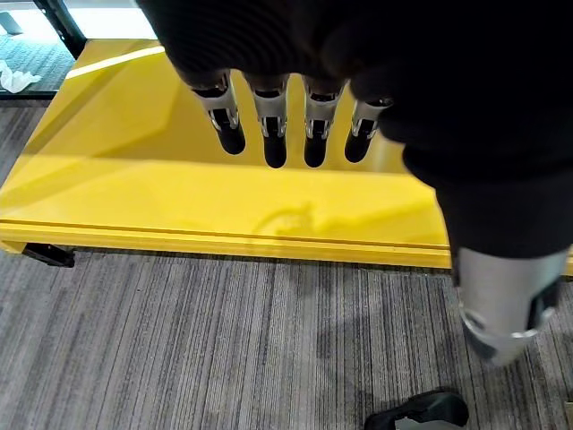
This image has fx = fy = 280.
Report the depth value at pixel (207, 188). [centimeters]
approx. 45.6 cm
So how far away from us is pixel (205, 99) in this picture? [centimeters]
approx. 10.7 cm
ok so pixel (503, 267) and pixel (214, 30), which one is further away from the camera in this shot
pixel (503, 267)
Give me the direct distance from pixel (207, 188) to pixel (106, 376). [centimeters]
approx. 43.3 cm
